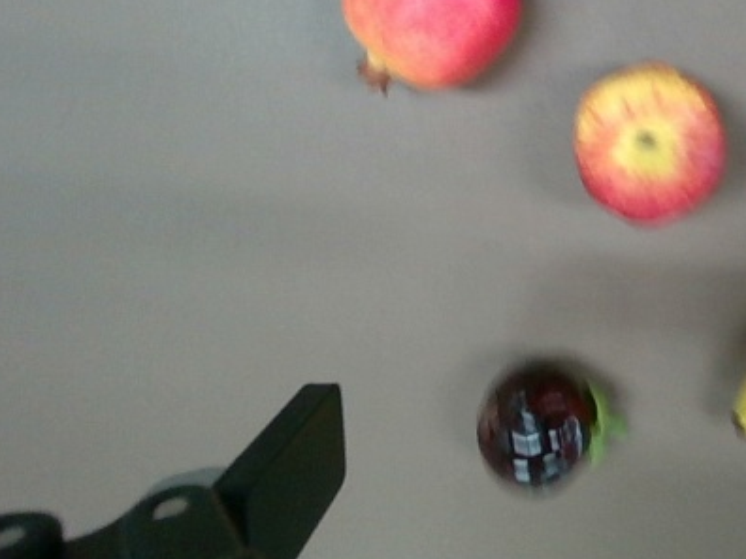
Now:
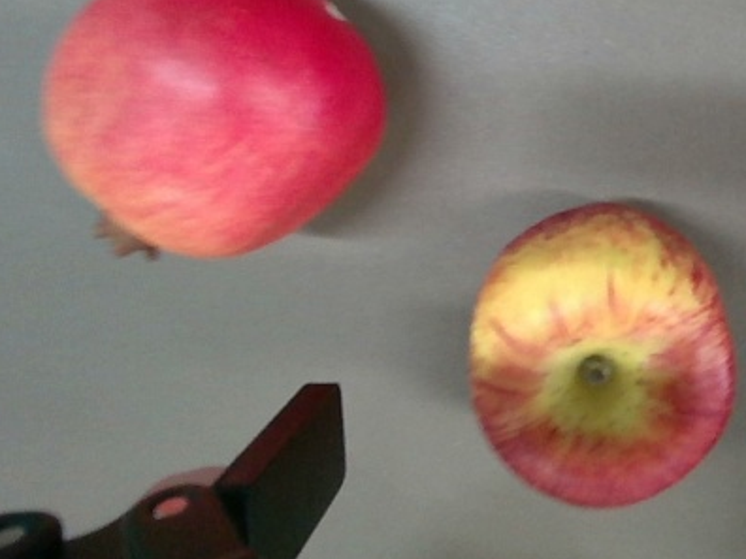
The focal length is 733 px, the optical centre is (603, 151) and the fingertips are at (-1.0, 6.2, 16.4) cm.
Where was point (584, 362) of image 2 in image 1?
[640, 134]
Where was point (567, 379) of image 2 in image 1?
[630, 143]
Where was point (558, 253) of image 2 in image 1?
[626, 74]
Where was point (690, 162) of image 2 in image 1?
[701, 45]
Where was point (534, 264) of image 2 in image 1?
[612, 80]
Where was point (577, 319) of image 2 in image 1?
[638, 108]
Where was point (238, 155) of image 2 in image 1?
[458, 23]
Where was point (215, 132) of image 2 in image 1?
[446, 9]
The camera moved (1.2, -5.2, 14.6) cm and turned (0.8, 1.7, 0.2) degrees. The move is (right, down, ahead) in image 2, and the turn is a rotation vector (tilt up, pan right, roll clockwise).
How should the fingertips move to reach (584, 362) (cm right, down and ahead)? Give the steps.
In image 1: (640, 134)
Lens distortion: small
With the camera's turn undone = (640, 134) rotated by (-0.8, -1.7, -0.2) degrees = (618, 144)
Shift in y = 144 - 362 = -218 px
Pixels from centre = 144 - 151 = -7 px
Depth = (focal length · move down - pixels from centre · move ahead) / shift = (733 · (-5.2) - (-7) · 14.6) / (-218) = (-3811.6 - (-102.2)) / (-218) = -3709.4 / (-218) = 17.0 cm
Right of the camera = (x - centre x) · depth / focal length = (584 - 603) · 17.0 / 733 = -0.4 cm
Down from the camera = (y - centre y) · depth / focal length = (362 - 151) · 17.0 / 733 = 4.9 cm
From the fingertips = (right, down, depth) - fingertips = (-0.4, 4.9, 17.0) - (-1.0, 6.2, 16.4) = (0.6, -1.3, 0.6) cm
Between the fingers? maybe
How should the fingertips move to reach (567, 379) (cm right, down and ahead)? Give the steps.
In image 1: (630, 143)
Lens distortion: small
With the camera's turn undone = (630, 143) rotated by (-0.8, -1.7, -0.2) degrees = (608, 153)
Shift in y = 153 - 379 = -226 px
Pixels from centre = 153 - 151 = 2 px
Depth = (focal length · move down - pixels from centre · move ahead) / shift = (733 · (-5.2) - 2 · 14.6) / (-226) = (-3811.6 - 29.2) / (-226) = -3840.8 / (-226) = 17.0 cm
Right of the camera = (x - centre x) · depth / focal length = (567 - 603) · 17.0 / 733 = -0.8 cm
Down from the camera = (y - centre y) · depth / focal length = (379 - 151) · 17.0 / 733 = 5.3 cm
From the fingertips = (right, down, depth) - fingertips = (-0.8, 5.3, 17.0) - (-1.0, 6.2, 16.4) = (0.2, -0.9, 0.6) cm
Between the fingers? maybe
